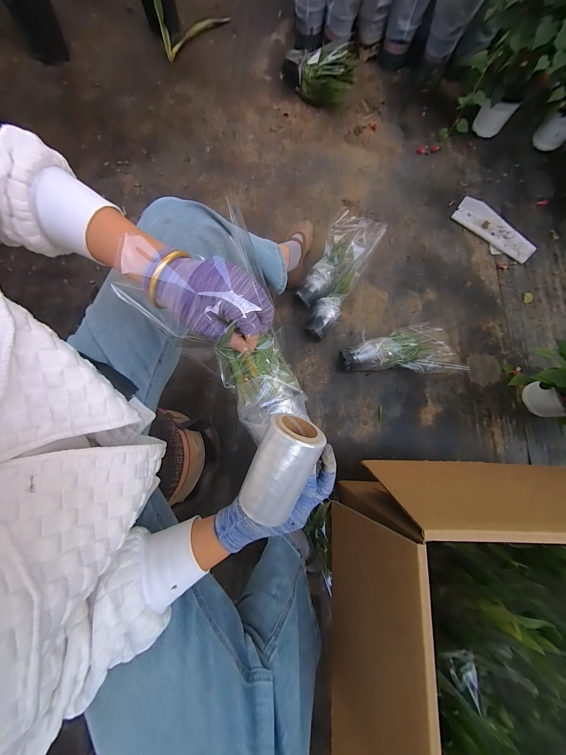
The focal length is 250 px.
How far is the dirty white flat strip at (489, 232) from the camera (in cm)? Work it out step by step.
Edge pixels: (459, 204), (532, 255)
Real size: about 32.7 cm
Apparent size = sqrt((532 - 459)^2 + (255 - 204)^2) = 89 px
Depth = focal length * real size / apparent size = 250 * 32.7 / 89 = 91.9 cm
